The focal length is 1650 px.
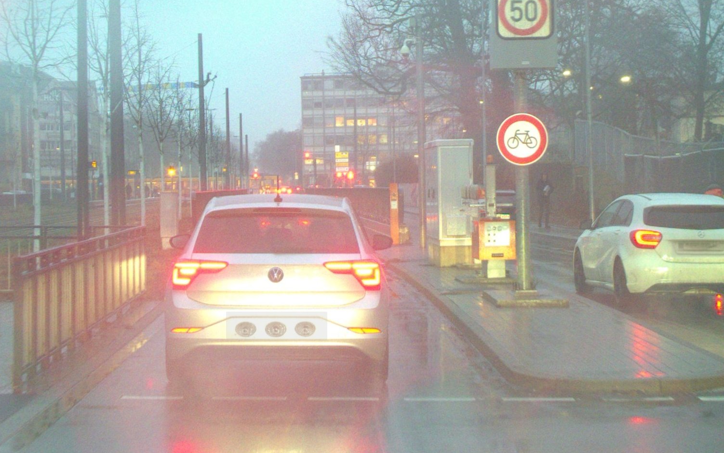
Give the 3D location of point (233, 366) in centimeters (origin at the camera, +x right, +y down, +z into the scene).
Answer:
(-90, 97, 1154)

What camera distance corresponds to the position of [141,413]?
11.5 metres

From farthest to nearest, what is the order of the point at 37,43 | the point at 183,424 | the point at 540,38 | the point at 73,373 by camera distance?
the point at 37,43 > the point at 540,38 > the point at 73,373 > the point at 183,424

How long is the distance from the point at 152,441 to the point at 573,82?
9.03 m

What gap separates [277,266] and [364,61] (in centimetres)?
775

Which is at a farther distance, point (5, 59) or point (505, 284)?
point (5, 59)

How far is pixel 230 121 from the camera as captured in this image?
11.6m

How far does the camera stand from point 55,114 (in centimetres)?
2424

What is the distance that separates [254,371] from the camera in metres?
11.6

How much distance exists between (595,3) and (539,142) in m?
1.70

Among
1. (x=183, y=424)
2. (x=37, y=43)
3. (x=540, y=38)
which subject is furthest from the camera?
(x=37, y=43)

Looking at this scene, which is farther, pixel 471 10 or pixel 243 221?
pixel 471 10

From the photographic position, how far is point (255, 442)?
454 inches

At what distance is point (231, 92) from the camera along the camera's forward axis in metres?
11.6

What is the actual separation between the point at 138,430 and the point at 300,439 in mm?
1129

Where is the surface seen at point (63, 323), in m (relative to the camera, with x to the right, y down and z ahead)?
(-2.43, 0.78, 13.43)

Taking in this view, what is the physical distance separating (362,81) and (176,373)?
8.21 m

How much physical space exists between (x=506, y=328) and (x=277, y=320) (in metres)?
7.85

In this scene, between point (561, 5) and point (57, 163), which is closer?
point (561, 5)

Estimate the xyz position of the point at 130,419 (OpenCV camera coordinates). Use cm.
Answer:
(-163, 134, 1157)

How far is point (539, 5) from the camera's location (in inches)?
744

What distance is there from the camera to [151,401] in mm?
11596

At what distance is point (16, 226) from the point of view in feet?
68.6
